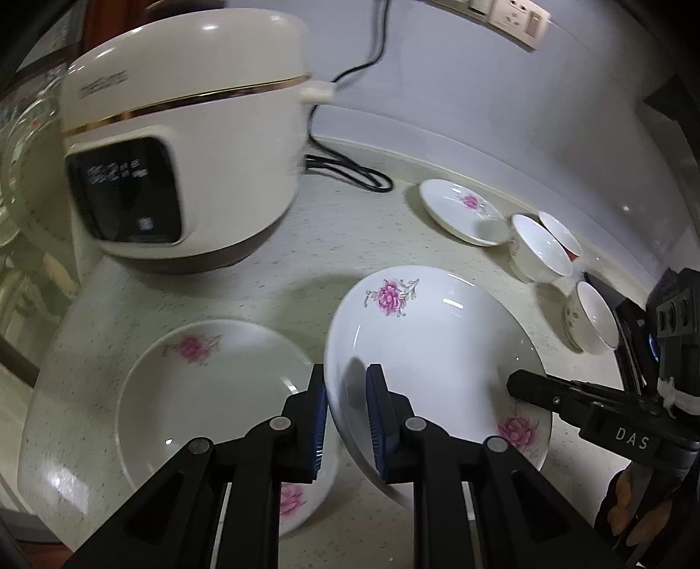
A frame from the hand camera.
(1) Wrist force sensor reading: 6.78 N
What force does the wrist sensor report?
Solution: The wrist sensor reports a force of 6.78 N.
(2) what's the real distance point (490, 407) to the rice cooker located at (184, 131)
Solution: ~235 mm
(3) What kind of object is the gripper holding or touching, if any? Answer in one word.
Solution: Plate
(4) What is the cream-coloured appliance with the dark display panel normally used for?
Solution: Cooking food
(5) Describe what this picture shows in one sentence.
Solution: Black grippers reach over a speckled countertop with white floral plates, small bowls and a cream electric cooker near the wall.
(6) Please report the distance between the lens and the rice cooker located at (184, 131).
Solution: Approximately 107 mm.
